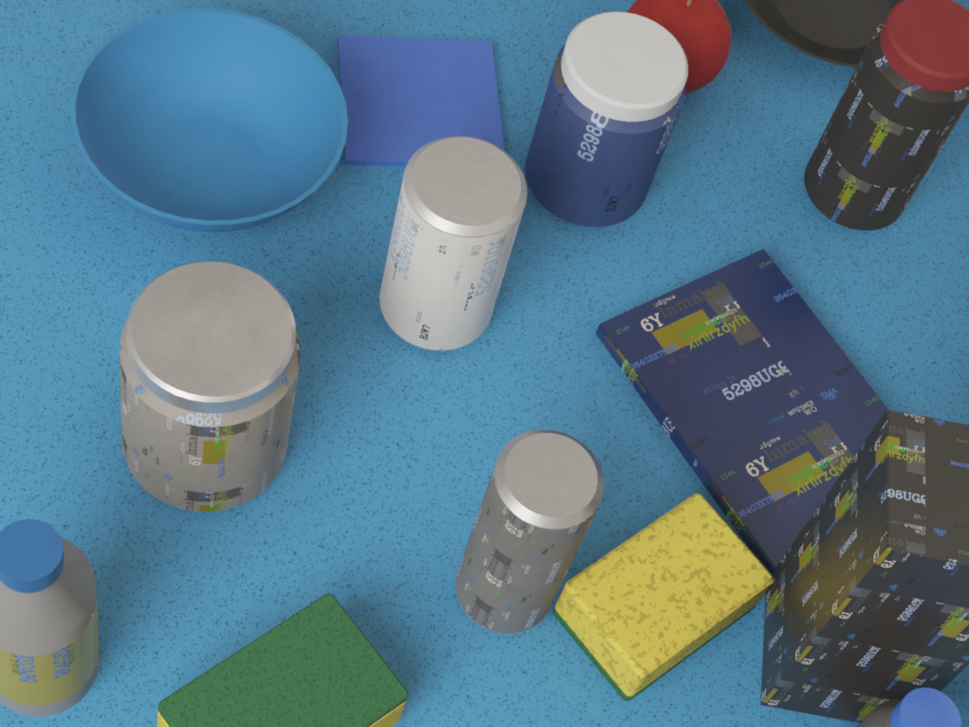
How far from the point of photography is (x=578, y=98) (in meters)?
1.02

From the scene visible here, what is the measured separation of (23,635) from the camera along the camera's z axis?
2.672ft

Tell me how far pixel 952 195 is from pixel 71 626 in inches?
25.14

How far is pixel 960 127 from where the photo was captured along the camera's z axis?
1198mm

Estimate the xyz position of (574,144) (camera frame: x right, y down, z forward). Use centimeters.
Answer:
(5.2, -12.5, 104.2)

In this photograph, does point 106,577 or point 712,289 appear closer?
point 106,577

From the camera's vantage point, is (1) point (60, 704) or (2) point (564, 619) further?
(2) point (564, 619)

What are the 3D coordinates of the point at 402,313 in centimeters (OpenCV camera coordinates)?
(-4.6, -2.8, 101.8)

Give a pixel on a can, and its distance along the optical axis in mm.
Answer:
(528, 530), 852 mm

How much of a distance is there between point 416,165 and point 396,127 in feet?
0.55

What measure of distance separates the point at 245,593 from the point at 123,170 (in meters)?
0.27

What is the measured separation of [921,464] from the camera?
823mm

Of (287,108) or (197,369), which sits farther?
(287,108)

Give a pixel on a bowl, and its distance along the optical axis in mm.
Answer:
[208,119], 1097 mm

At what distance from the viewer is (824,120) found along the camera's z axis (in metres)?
1.18

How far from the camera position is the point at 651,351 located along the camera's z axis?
3.455ft

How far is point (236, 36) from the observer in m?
1.09

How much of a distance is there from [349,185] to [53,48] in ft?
0.66

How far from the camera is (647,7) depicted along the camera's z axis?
44.49 inches
